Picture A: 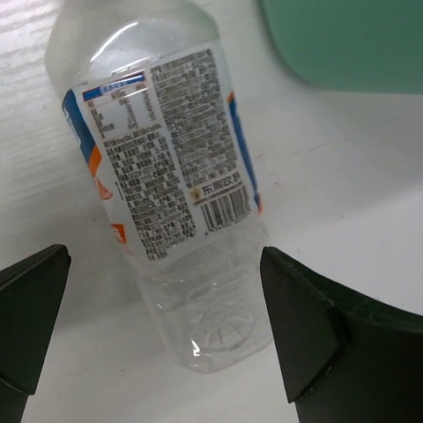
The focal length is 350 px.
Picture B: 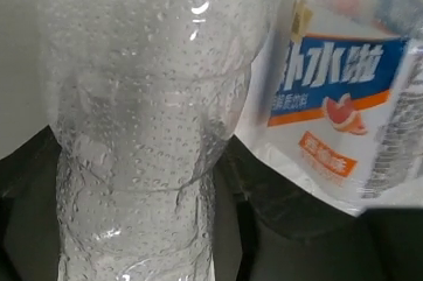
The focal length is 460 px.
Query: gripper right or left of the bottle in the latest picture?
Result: left
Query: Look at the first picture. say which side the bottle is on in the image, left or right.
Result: left
